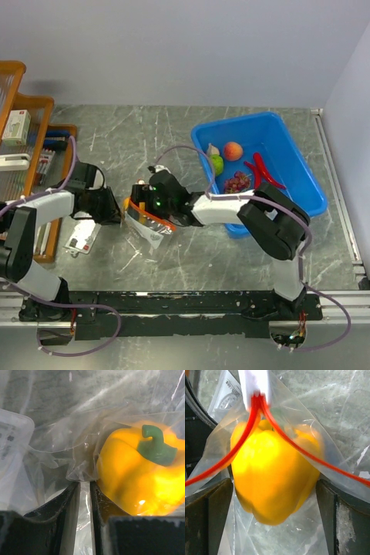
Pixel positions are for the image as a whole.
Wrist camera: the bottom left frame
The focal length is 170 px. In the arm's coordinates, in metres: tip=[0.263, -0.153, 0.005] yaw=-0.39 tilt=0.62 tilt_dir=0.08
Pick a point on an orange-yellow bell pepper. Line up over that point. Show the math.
Orange-yellow bell pepper: pixel (147, 477)
Going straight down, the gripper lands at: (83, 482)
Error right in the picture ≈ 0.014 m
Error up in the picture ≈ 0.038 m
Picture right, in the arm's axes = (cos(yaw), sin(yaw)) = (cos(-0.39), sin(-0.39)) = (0.925, -0.380)
Picture up, in the arm's axes = (-sin(yaw), cos(yaw)) = (0.380, 0.925)
Move = error right * picture right + error up * picture up = 0.014 * (0.925, -0.380) + 0.038 * (0.380, 0.925) = (0.027, 0.030) m
Target = tip + move = (0.263, -0.153) + (0.027, 0.030) = (0.290, -0.123) m
Length of the move = sqrt(0.027^2 + 0.030^2) = 0.040 m
Lined up before the move (within 0.02 m)? 0.040 >= 0.02, so no
